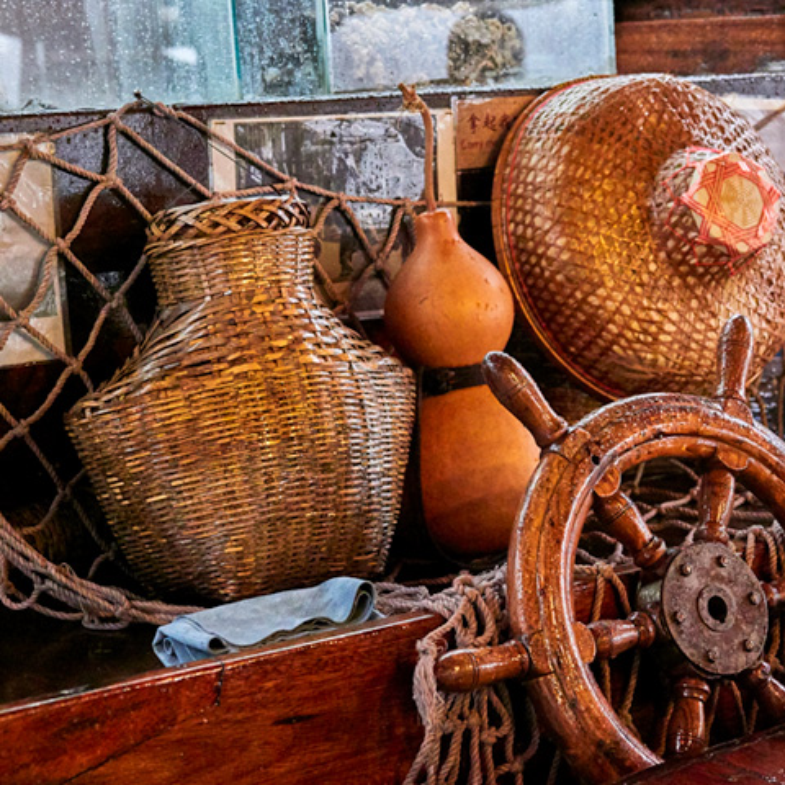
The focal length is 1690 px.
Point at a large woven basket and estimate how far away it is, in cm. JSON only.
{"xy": [247, 417], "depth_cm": 143.4}
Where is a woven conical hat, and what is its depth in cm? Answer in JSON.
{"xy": [622, 236], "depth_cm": 167.1}
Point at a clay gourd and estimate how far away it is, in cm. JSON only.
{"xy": [460, 416], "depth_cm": 161.4}
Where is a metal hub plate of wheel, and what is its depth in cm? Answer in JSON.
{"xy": [715, 609], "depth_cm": 139.5}
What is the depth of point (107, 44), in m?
1.616
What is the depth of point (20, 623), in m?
1.470
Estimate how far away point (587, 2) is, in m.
1.895
